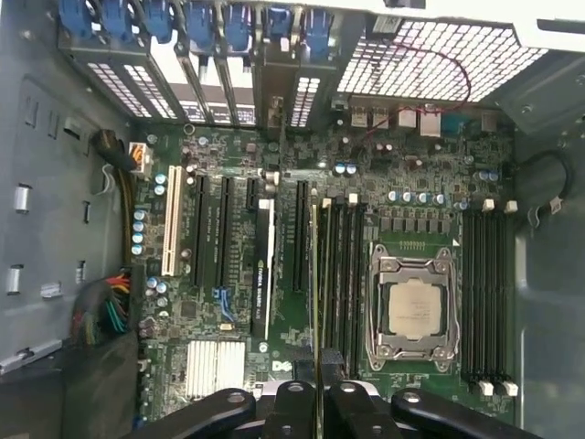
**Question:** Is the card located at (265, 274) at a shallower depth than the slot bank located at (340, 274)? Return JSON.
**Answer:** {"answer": true}

